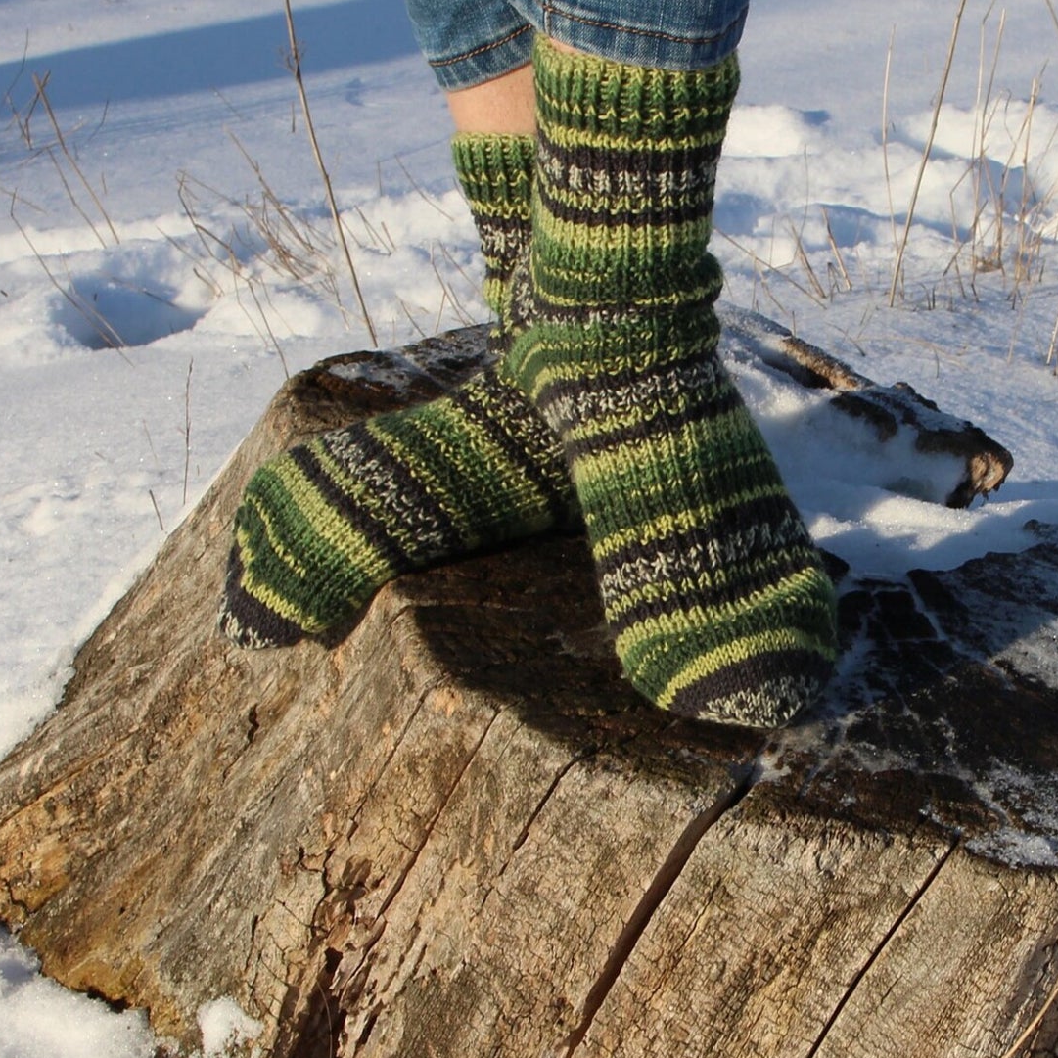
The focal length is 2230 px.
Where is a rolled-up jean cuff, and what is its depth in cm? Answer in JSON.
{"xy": [618, 34], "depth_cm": 97.0}
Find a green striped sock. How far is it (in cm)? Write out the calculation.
Location: (665, 399)
Edges: (584, 59), (740, 721)
Span in pixels = sqrt((740 - 584)**2 + (721 - 59)**2) = 680 px
True span ~ 31.5 cm
Depth = focal length * true span / span in pixels = 2230 * 31.5 / 680 = 103.3 cm
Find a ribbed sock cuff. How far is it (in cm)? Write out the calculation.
Location: (633, 98)
Edges: (538, 88), (728, 107)
Span in pixels = sqrt((728 - 538)**2 + (107 - 88)**2) = 191 px
True span ~ 8.5 cm
Depth = focal length * true span / span in pixels = 2230 * 8.5 / 191 = 99.2 cm
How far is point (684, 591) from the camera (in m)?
1.02
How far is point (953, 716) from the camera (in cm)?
99.5
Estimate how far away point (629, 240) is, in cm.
101.9
